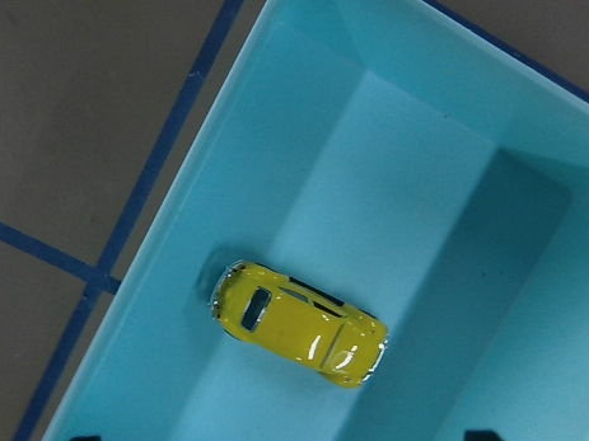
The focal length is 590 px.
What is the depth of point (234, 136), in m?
0.354
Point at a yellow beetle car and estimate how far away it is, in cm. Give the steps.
Position in the image: (262, 306)
Edges: (217, 286), (380, 360)
Span in pixels = √((380 - 217)² + (360 - 286)²) = 179 px
True span ≈ 11.0 cm
Distance from the camera = focal length × true span / span in pixels = 590 × 11.0 / 179 = 36.3 cm
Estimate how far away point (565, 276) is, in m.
0.354
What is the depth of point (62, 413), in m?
0.271
